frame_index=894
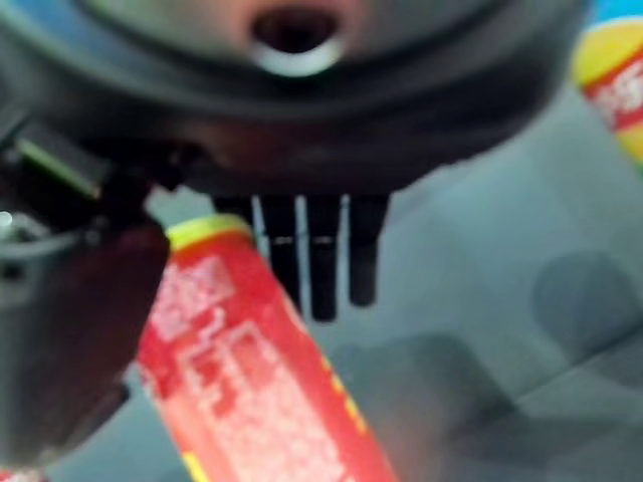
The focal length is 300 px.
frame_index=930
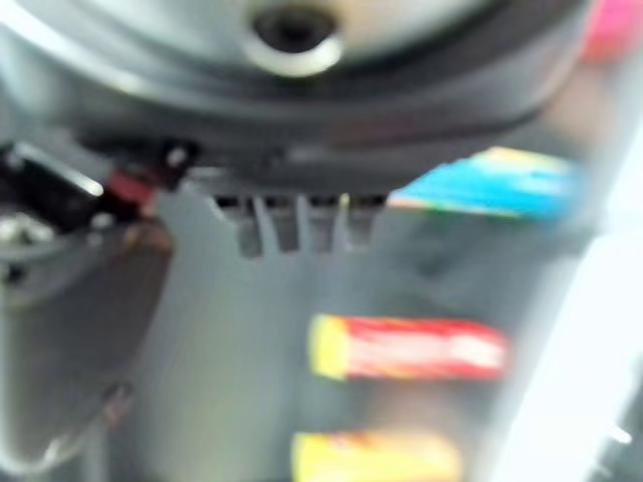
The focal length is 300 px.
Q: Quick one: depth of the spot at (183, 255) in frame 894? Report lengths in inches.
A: 4.0 inches
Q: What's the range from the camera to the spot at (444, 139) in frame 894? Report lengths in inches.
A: 2.5 inches
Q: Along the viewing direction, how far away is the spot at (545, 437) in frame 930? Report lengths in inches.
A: 13.1 inches
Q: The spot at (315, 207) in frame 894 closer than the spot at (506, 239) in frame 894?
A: Yes
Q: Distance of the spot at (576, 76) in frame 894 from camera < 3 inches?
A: No
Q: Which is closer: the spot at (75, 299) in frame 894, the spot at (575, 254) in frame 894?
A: The spot at (75, 299) in frame 894
